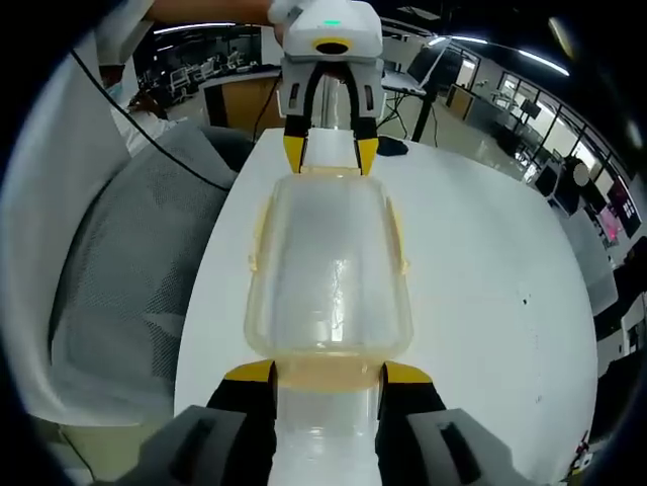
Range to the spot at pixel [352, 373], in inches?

4.2 inches.

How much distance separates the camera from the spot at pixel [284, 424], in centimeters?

18.5 centimeters.

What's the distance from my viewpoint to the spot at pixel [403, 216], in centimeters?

35.8 centimeters.

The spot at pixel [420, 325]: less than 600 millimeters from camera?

Yes.

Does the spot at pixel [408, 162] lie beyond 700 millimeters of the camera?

No.

